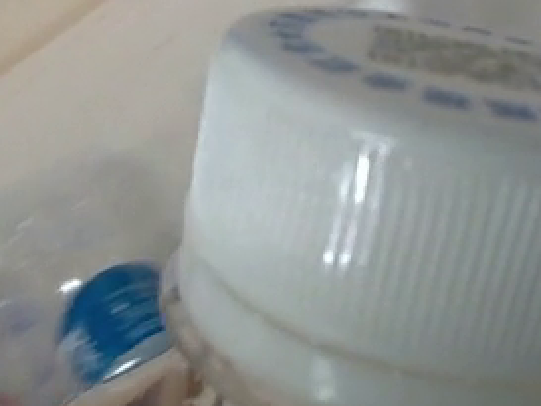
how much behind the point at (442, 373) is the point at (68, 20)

Approximately 52.7 centimeters.

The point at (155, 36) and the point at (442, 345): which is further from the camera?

The point at (155, 36).

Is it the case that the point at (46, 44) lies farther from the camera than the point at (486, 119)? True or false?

True.

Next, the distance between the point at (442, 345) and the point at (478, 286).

Approximately 0.6 centimeters.

